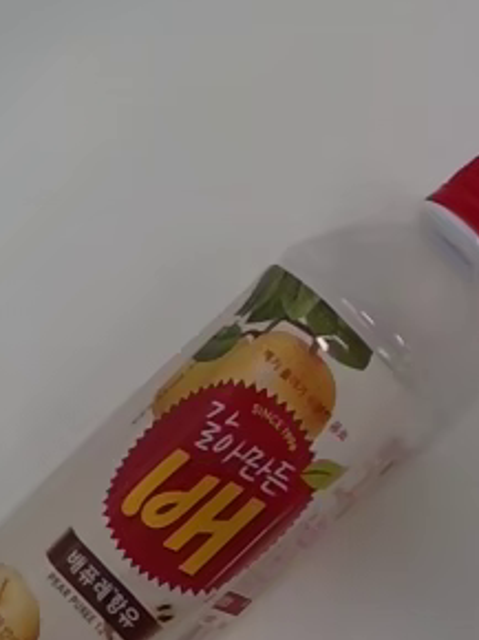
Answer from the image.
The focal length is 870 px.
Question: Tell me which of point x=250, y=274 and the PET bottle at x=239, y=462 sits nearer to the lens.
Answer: The PET bottle at x=239, y=462.

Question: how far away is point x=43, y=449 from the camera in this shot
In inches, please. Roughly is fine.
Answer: Approximately 12 in.

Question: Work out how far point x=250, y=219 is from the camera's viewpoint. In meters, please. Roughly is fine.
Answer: Approximately 0.32 m.

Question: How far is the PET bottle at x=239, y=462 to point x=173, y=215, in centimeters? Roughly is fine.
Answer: Approximately 13 cm.

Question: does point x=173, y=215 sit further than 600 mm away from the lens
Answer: Nope.

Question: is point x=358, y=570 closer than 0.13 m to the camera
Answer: Nope.

